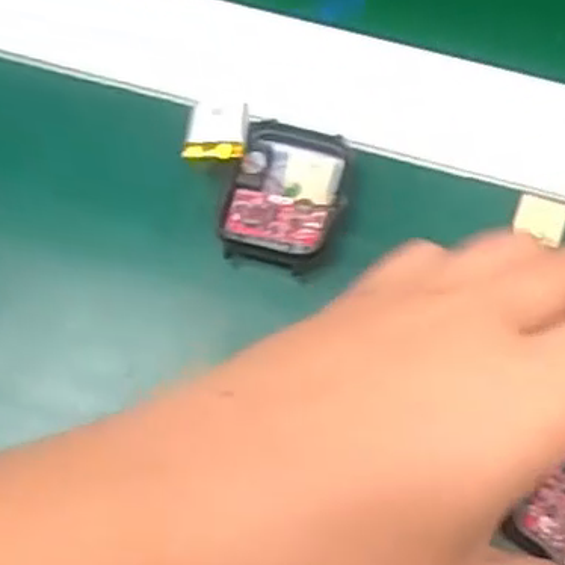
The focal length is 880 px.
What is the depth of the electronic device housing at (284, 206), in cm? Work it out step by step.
Edge pixels: (305, 128), (270, 264)
True size ≈ 4.4 cm
Size in pixels = √((305 − 270)² + (264 − 128)²) = 140 px
Depth = focal length × true size / size in pixels = 880 × 4.4 / 140 = 27.7 cm
